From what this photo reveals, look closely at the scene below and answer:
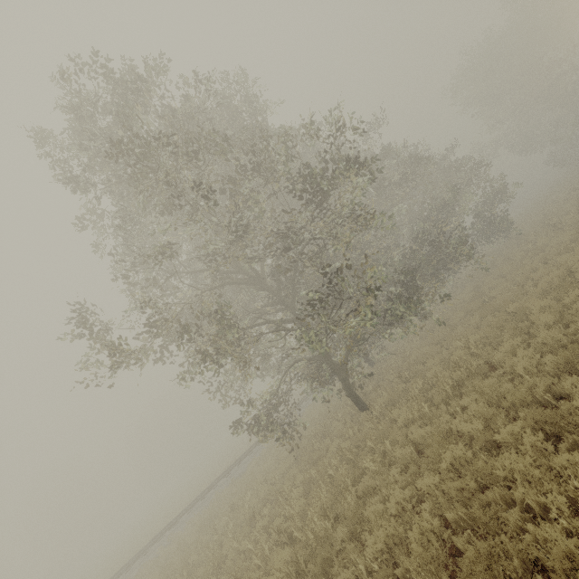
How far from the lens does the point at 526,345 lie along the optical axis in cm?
853

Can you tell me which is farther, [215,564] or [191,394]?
[191,394]

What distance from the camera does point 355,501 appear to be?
7125mm

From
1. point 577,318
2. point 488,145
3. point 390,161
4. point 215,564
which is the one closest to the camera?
point 577,318

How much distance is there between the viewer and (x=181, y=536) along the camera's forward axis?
1727cm

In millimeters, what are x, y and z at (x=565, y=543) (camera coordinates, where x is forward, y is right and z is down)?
(3420, 3265, 2998)

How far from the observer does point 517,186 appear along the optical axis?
20547mm

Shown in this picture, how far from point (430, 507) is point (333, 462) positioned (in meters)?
4.88

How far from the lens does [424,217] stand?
65.7 feet

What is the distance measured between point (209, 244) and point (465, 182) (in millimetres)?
19853

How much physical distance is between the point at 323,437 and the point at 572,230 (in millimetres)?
16149

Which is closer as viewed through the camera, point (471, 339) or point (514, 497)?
point (514, 497)

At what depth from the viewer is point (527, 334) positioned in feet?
30.1

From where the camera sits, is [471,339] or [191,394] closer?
[471,339]

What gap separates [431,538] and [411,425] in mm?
4110

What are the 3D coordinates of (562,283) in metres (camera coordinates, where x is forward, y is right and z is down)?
(9.52, 8.97, -0.19)

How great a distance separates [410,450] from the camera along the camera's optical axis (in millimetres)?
7766

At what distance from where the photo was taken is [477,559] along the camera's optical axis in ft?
13.1

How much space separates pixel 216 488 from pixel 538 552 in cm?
2254

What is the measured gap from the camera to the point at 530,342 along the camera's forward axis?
8.34 meters

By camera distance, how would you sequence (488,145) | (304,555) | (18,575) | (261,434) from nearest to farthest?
1. (304,555)
2. (261,434)
3. (488,145)
4. (18,575)
